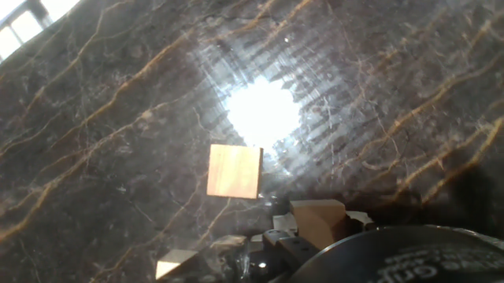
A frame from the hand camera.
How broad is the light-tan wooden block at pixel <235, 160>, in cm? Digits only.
2.9
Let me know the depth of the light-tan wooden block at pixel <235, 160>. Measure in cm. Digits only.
20.5
